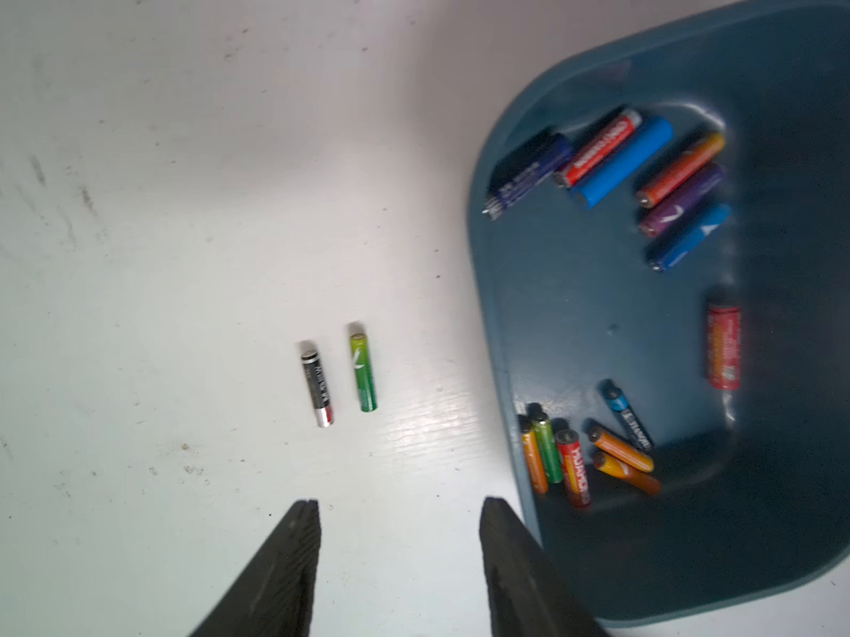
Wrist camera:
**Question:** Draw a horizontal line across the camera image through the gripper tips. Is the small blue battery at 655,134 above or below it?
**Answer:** Above.

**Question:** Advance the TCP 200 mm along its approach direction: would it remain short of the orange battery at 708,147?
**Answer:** No.

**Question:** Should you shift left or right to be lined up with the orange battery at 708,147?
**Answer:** Right.

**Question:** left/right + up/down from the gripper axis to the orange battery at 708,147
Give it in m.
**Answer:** 0.148 m right, then 0.078 m up.

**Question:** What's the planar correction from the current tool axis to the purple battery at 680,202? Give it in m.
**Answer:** 0.139 m right, then 0.054 m up.

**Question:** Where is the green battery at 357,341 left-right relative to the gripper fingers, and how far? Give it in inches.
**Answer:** 1.0 in left.

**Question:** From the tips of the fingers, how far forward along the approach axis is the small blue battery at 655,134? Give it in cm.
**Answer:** About 12.5 cm.

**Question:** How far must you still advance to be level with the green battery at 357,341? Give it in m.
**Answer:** About 0.108 m.

